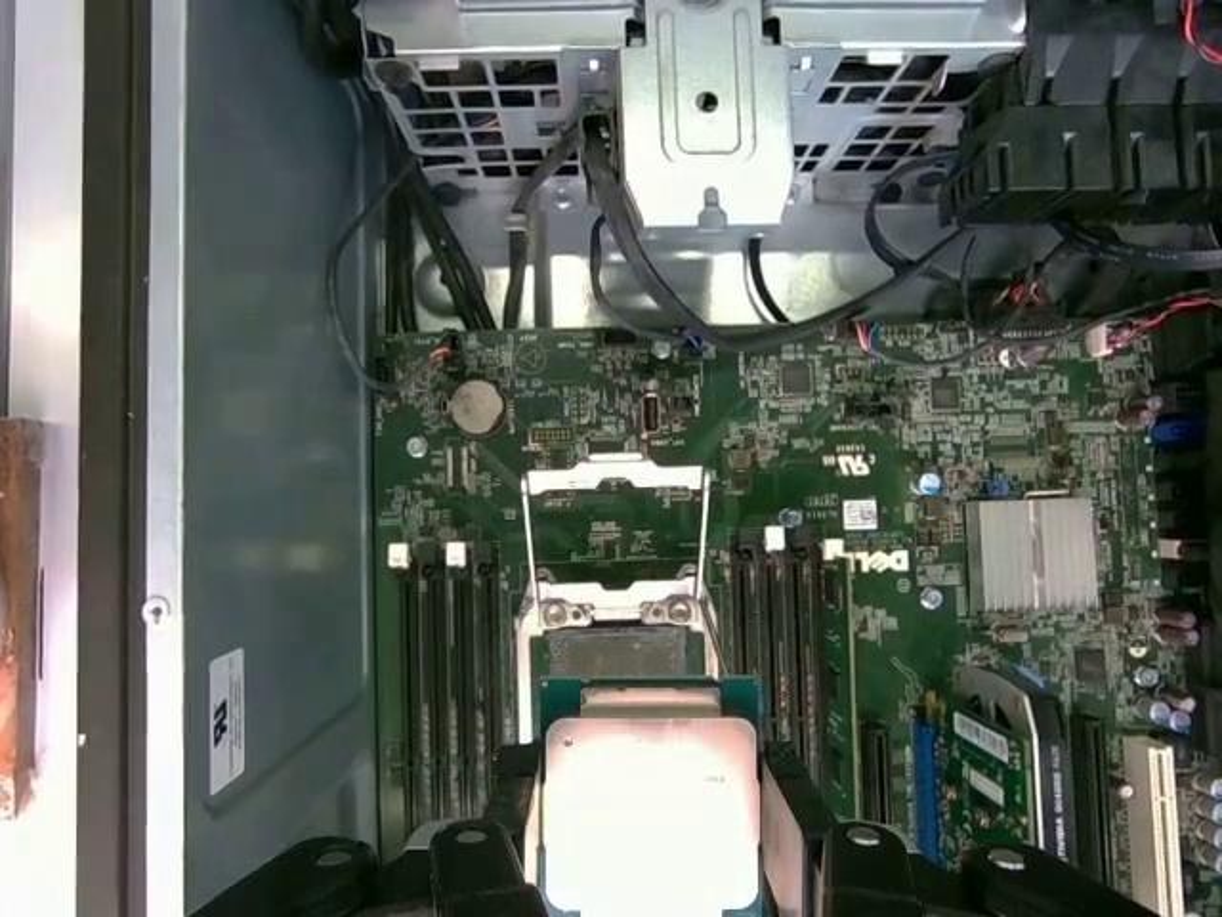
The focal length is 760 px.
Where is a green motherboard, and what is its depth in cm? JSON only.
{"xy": [860, 505], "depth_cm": 29.1}
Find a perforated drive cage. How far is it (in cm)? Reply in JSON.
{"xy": [485, 115], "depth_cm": 25.3}
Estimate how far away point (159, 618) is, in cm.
13.7
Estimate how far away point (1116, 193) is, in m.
0.22
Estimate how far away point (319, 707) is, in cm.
23.1
